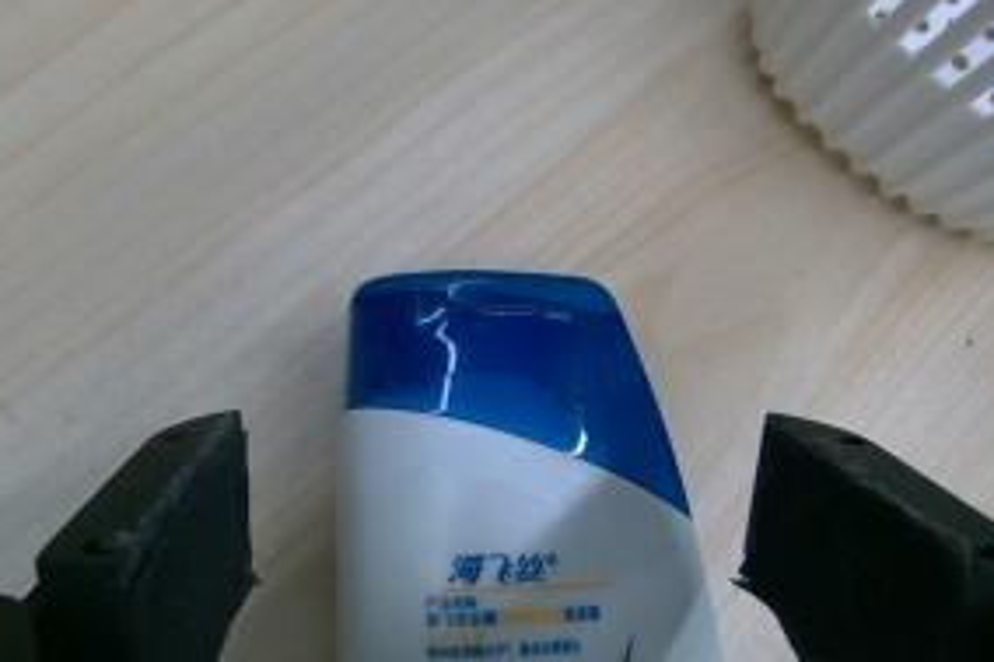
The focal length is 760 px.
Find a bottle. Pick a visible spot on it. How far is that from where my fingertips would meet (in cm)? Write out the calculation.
Where the fingertips would meet: at (498, 460), depth ≈ 11.4 cm
Bottle: at (530, 583), depth ≈ 10.0 cm
Forward = object depth − fingertip depth = 10.0 − 11.4 = -1.4 cm
Right of the fingertips ≈ 0.3 cm
Down from the fingertips ≈ 1.5 cm
Straight-line distance = √(forward² + right² + down²) = √((-1.4)² + 0.3² + 1.5²) = 2.1 cm
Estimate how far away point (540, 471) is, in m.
0.103
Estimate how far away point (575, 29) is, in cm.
16.0
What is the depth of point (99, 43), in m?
0.147
